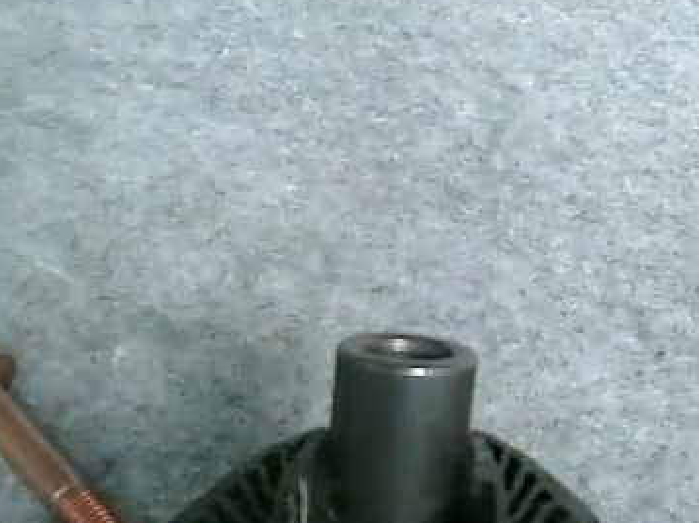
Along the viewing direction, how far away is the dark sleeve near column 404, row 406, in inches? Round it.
4
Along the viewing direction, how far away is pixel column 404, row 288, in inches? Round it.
10
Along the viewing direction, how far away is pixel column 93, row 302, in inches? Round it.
9
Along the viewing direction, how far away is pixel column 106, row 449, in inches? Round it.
8
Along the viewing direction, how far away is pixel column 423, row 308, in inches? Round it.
9
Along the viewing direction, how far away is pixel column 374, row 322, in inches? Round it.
9
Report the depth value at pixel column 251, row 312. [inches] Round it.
9
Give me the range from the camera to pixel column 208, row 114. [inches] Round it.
11
